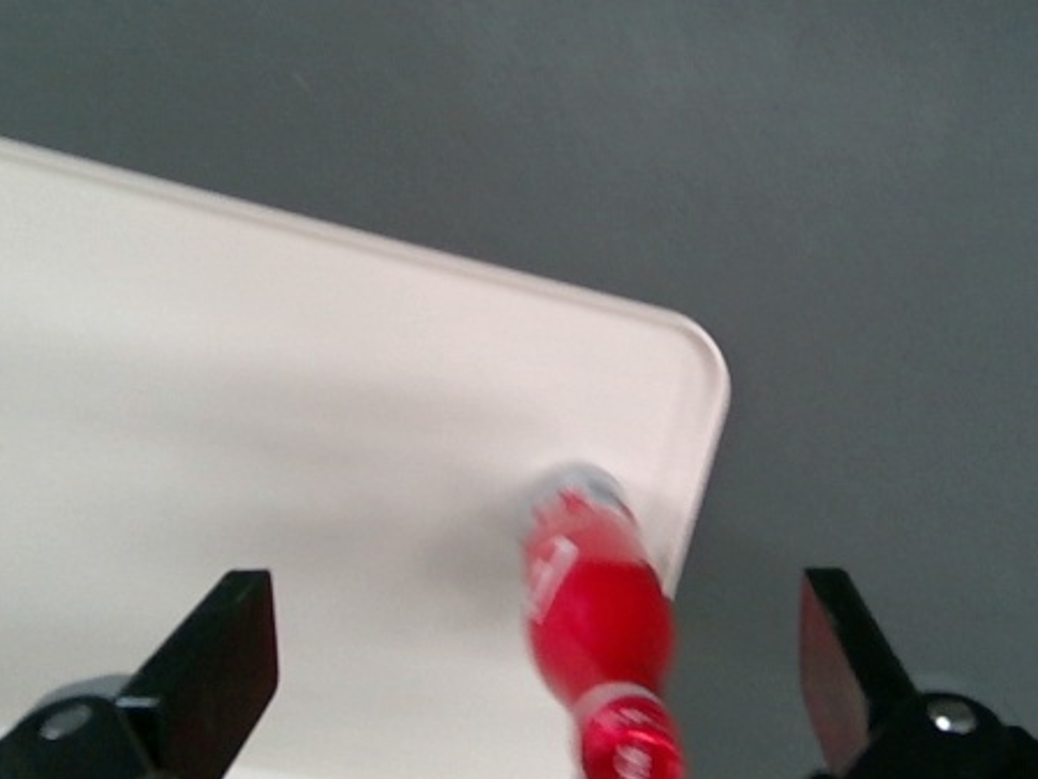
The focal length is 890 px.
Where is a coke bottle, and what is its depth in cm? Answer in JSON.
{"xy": [597, 685], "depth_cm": 25.3}
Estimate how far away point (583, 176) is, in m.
0.388
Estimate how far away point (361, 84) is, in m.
0.372
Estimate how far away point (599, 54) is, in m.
0.383
